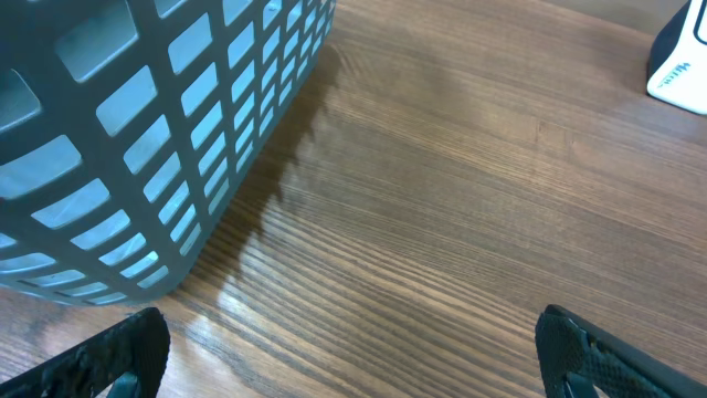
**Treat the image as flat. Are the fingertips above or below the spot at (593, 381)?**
Above

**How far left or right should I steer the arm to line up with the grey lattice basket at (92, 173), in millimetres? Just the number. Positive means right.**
-86

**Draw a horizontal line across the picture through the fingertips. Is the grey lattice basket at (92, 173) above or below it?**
Above

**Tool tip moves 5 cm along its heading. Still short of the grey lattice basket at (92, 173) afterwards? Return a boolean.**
False

